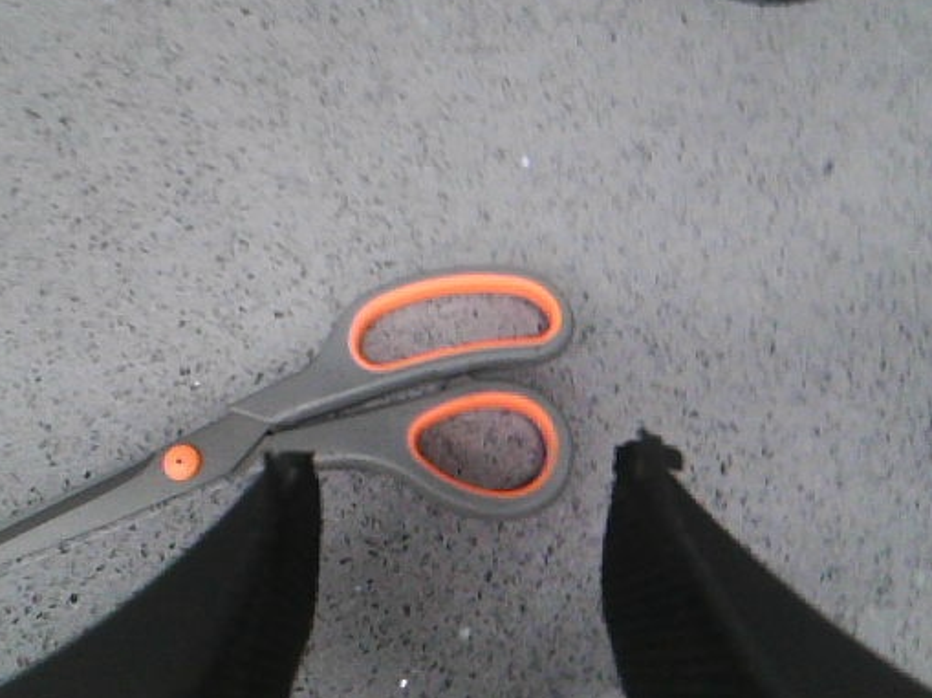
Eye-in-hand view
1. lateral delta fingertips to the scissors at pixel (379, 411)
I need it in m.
left: 0.024
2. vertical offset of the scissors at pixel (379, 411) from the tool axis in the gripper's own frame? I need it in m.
down: 0.060
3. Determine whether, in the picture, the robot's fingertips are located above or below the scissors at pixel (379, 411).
below
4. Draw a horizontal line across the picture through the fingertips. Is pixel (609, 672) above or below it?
below
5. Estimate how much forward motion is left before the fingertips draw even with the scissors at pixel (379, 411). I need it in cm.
13.3
